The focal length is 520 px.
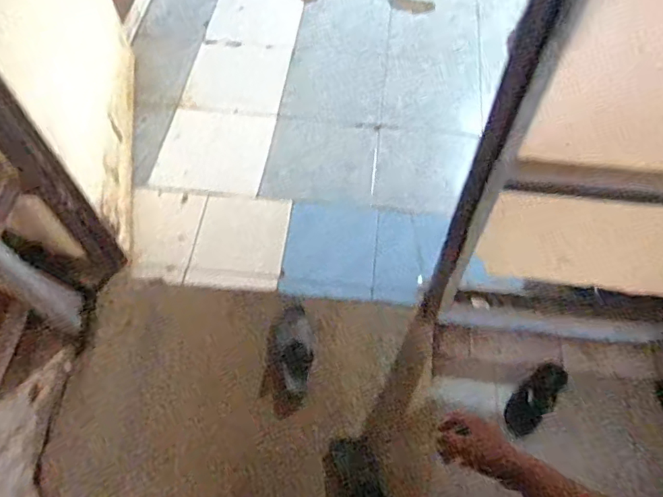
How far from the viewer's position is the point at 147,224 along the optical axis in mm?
1711

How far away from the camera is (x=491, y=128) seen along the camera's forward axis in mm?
916

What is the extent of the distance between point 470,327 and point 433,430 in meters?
0.330

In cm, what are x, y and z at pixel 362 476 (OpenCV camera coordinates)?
(8.7, 62.5, 142.9)

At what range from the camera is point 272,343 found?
1.563 m

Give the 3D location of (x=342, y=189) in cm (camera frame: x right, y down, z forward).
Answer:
(4.1, -20.5, 179.2)

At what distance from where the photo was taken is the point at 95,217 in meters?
1.434

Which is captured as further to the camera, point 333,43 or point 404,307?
point 333,43

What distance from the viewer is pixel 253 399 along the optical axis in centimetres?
151.6

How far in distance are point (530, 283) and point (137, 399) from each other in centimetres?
122.1

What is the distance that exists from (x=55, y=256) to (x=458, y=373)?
1.227m

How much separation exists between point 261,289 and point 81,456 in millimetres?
666

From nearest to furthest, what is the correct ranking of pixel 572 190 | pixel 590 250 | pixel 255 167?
pixel 572 190, pixel 590 250, pixel 255 167

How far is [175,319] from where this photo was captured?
64.68 inches

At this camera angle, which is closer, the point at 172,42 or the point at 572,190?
the point at 572,190

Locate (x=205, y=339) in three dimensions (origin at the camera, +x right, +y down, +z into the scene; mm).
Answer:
(-385, 278, 1612)

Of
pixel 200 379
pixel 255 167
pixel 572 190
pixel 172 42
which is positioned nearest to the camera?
pixel 572 190

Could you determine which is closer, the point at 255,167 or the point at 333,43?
the point at 255,167

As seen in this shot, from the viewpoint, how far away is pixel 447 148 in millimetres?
1850

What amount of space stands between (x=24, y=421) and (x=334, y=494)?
2.914 ft

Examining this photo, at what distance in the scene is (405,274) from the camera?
5.452 feet

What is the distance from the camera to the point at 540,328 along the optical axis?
158.8cm

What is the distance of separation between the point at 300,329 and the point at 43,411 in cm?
76.2
